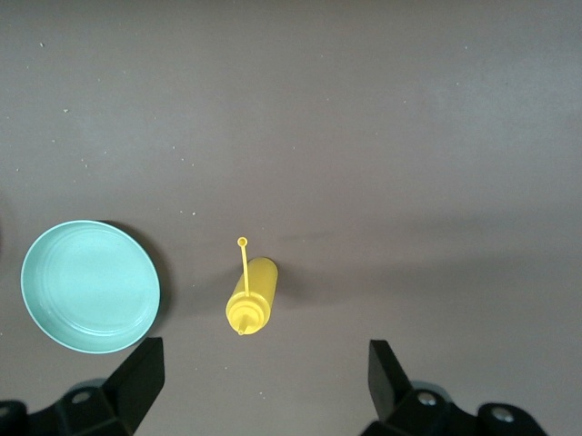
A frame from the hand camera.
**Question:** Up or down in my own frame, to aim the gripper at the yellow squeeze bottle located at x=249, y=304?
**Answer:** The gripper should go down.

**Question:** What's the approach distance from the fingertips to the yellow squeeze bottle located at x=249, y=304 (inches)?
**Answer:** 7.6 in from the fingertips.

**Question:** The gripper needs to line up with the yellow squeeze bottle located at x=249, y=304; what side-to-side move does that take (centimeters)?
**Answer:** Close to 3.2 cm left.

